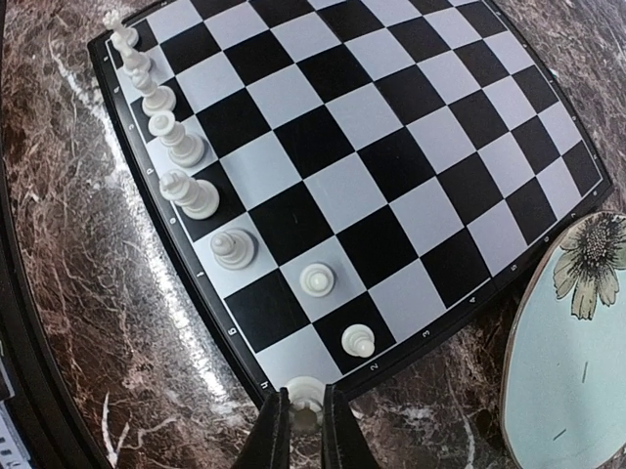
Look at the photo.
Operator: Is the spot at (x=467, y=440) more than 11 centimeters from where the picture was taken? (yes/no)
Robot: yes
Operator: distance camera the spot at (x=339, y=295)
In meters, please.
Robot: 0.160 meters
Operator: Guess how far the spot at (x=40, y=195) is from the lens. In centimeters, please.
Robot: 17.9 centimeters
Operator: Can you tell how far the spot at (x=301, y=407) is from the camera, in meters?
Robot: 0.081 meters
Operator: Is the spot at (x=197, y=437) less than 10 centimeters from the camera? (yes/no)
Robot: no
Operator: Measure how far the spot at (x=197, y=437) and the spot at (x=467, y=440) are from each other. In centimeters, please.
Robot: 16.6 centimeters
